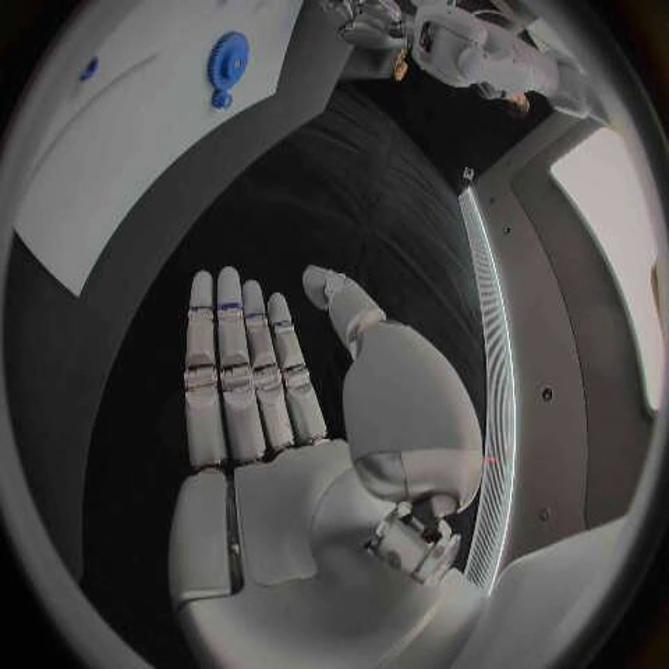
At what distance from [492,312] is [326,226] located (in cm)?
179.8

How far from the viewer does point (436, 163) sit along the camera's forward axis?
2.193 m

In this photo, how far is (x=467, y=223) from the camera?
205.5 cm

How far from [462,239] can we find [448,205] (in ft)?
1.308

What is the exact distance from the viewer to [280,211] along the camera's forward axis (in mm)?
759

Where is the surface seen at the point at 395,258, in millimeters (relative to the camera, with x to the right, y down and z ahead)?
(393, -349, 1046)

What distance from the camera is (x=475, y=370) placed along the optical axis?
4.116ft

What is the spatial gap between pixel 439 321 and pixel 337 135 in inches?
51.88

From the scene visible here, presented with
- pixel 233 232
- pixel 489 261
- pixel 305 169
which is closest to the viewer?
pixel 233 232

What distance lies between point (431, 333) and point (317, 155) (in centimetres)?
112.1

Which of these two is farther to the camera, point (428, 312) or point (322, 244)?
point (428, 312)

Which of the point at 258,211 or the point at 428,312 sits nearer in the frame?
the point at 258,211

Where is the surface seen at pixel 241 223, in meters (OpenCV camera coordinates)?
(-0.347, -0.348, 0.662)

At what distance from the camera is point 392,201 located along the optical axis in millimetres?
1210

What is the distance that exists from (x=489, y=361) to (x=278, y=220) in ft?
6.202

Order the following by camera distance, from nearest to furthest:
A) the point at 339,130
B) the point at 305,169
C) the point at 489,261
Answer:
the point at 305,169 < the point at 339,130 < the point at 489,261

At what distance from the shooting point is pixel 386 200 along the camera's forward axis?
46.41 inches

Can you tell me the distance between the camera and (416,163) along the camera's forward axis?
1742 millimetres

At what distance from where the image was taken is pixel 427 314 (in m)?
1.072

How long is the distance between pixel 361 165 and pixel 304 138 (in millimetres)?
440

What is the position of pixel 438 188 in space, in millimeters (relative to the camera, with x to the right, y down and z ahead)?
(1379, -1446, 1880)

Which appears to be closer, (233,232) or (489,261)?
(233,232)

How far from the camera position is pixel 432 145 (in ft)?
6.576
